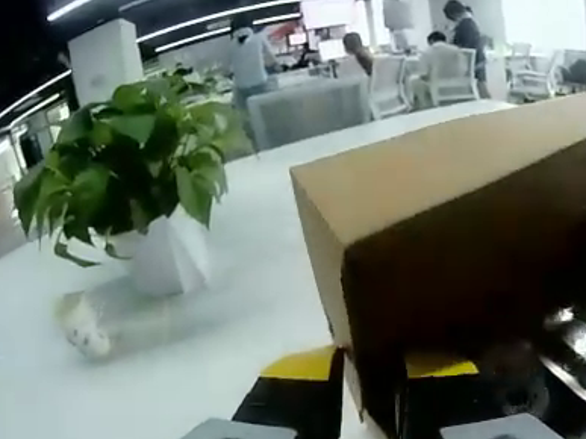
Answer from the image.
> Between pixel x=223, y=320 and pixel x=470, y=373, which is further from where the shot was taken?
pixel x=223, y=320
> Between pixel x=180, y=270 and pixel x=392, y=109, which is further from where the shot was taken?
pixel x=392, y=109
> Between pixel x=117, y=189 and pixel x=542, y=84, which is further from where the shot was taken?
pixel x=542, y=84
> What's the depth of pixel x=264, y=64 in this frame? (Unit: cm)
253.5 centimetres
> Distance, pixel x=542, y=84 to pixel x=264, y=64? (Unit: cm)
337.7 centimetres
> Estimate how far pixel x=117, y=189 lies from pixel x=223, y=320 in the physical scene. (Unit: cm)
20.7 centimetres
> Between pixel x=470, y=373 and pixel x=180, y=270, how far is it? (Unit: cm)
43.9 centimetres
